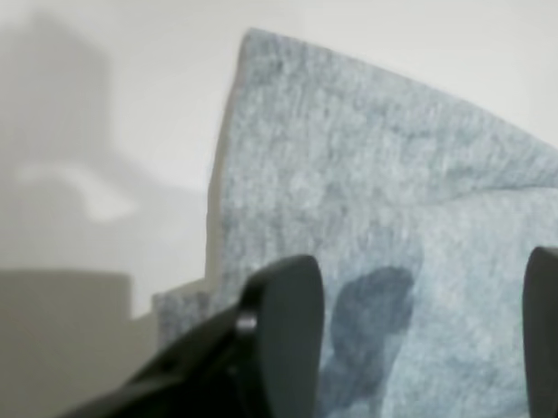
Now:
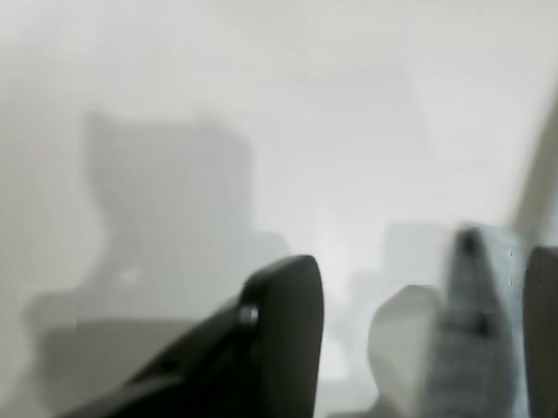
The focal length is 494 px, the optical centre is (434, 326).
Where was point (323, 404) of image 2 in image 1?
out of view
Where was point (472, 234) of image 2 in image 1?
hidden
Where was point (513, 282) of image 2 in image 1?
[331, 352]
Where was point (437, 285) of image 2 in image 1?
hidden
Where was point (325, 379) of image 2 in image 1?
out of view
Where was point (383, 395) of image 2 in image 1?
out of view
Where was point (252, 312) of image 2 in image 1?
on the gripper
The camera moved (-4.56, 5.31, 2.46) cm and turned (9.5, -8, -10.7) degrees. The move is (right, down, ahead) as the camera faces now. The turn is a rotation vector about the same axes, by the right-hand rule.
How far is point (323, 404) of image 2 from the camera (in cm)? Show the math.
In image 1: out of view, so can't triangulate
Depth by eye ≈ 16.5 cm
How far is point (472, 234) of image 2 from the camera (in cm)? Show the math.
In image 1: hidden, so can't triangulate
Depth by eye ≈ 17.4 cm
